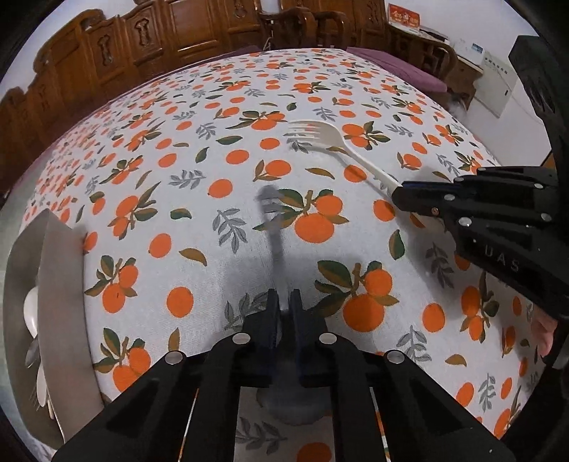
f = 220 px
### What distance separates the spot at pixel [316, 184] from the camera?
Approximately 17.1 cm.

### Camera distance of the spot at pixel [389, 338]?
Depth: 11.5 cm.

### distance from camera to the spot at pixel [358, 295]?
I'd estimate 13.0 cm.

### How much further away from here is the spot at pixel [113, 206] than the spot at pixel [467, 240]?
It's 9.4 cm farther away.

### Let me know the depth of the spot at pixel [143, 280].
Roughly 13.5 cm.

